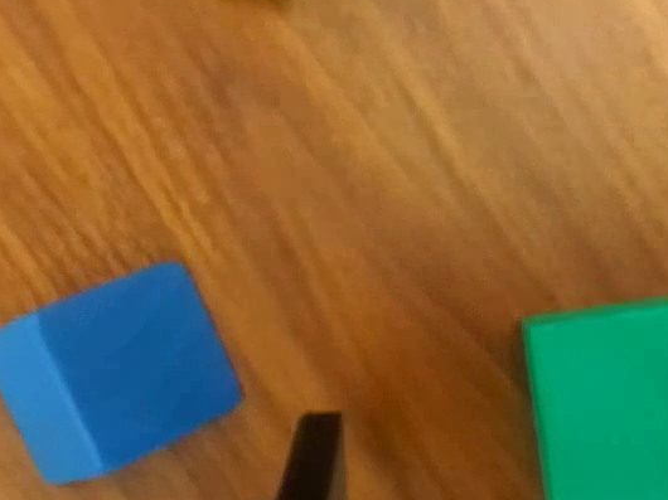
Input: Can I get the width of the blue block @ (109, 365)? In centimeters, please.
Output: 3.8 cm wide.
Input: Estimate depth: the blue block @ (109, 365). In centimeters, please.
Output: About 15.7 cm from the camera.
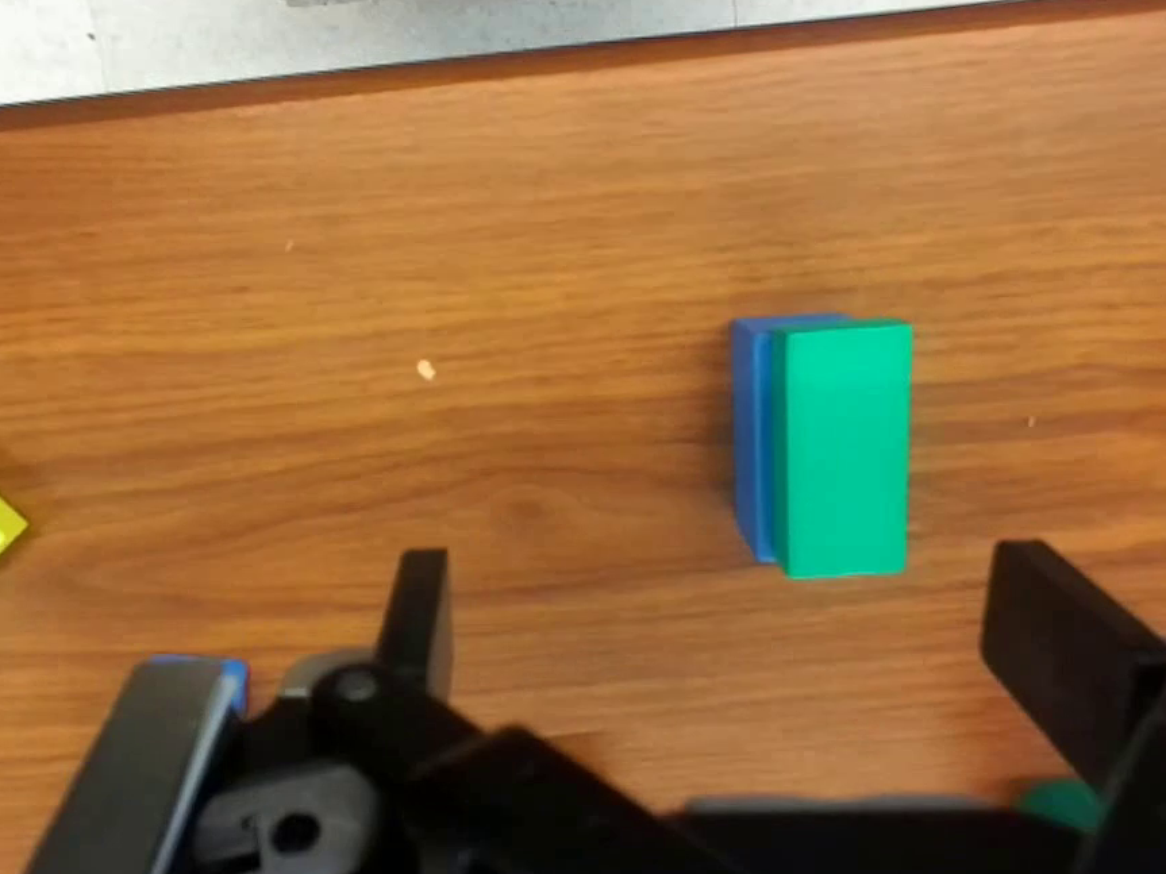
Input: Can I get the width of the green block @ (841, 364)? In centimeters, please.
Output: 3.1 cm wide.
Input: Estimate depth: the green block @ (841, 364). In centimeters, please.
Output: About 22.5 cm from the camera.
